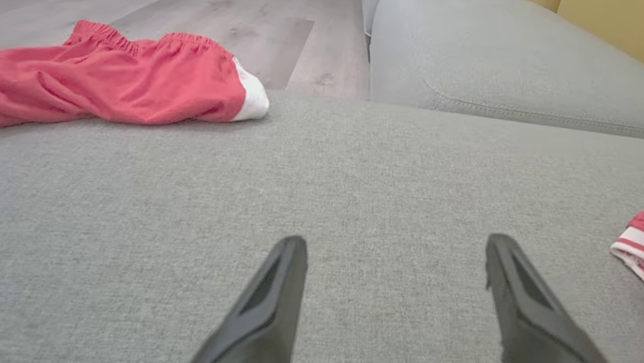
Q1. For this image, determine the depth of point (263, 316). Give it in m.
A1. 0.081 m

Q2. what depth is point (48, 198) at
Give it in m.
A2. 0.269 m

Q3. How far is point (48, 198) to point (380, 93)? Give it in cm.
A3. 72.6 cm

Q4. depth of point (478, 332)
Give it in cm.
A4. 19.9 cm

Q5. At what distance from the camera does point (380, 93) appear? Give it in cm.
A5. 91.9 cm

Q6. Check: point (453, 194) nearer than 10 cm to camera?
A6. Nope

